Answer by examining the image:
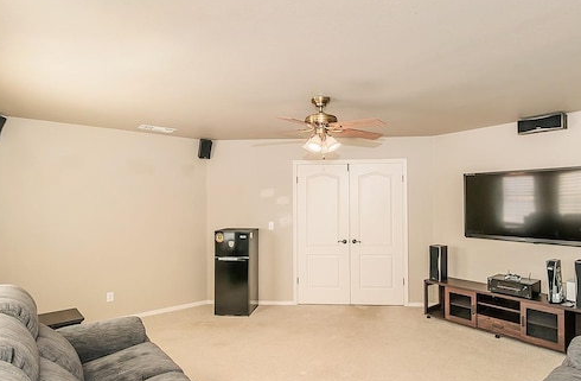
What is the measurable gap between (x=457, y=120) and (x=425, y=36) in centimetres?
247

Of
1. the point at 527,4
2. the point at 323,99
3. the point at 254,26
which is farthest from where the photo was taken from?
the point at 323,99

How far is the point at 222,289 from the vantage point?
5283 millimetres

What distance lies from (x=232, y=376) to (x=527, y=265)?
348cm

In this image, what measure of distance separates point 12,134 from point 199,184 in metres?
2.21

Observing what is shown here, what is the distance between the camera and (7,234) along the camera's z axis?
14.8 feet

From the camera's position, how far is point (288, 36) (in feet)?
7.46

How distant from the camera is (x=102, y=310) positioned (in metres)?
5.03

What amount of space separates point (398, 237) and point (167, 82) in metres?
3.73

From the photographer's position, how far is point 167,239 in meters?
5.59

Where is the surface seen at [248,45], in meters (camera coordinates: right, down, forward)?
(-0.24, -0.86, 2.42)

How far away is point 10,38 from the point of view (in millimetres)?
2394

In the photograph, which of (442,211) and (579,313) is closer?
(579,313)

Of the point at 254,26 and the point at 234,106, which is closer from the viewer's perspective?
the point at 254,26

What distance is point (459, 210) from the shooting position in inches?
201

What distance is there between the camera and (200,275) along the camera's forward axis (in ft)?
19.3

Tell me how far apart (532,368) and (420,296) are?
2.13 m

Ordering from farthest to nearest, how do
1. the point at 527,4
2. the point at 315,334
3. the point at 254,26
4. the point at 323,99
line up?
the point at 315,334 > the point at 323,99 > the point at 254,26 > the point at 527,4

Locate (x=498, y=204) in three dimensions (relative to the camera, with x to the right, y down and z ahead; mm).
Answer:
(2479, 169, 4477)

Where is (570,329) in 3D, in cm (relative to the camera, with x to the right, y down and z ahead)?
(281, 139, 365)

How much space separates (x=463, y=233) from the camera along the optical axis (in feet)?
16.6

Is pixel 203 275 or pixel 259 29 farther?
pixel 203 275

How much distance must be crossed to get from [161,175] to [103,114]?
1372 millimetres
